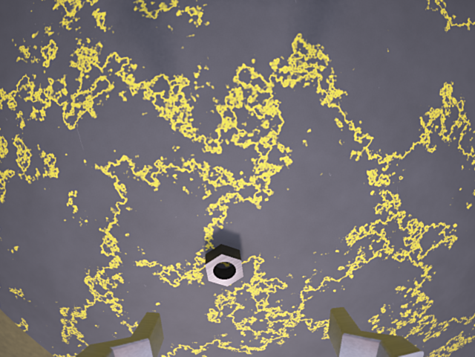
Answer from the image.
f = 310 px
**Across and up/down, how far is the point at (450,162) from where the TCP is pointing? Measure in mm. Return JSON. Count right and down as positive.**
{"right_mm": 215, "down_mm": -81}

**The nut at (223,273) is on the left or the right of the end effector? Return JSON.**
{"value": "left"}

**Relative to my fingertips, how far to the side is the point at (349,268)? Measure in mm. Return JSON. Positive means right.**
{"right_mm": 111}

